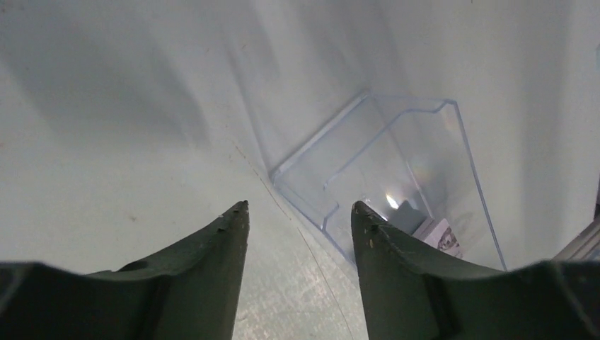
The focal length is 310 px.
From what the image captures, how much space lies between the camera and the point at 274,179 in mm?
187

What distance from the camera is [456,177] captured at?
0.888 ft

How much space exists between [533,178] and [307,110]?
0.30m

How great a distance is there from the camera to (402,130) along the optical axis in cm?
22.5

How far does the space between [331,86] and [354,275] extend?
0.15 metres

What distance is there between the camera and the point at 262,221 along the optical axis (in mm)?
192

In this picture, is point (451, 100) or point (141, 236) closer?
point (141, 236)

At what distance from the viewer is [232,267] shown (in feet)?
0.37

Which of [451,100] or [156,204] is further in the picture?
[451,100]

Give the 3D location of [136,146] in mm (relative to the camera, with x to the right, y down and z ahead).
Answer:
(-81, -11, 147)

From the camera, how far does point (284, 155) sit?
18.6cm

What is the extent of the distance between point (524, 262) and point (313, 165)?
0.36m

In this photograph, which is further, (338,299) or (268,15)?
(338,299)

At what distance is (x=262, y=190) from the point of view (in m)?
0.19

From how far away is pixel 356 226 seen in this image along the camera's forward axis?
135mm

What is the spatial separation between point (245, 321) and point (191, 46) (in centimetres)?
17.5

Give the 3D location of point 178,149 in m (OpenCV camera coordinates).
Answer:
(-0.064, -0.011, 0.157)

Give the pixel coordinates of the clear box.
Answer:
[397,171]
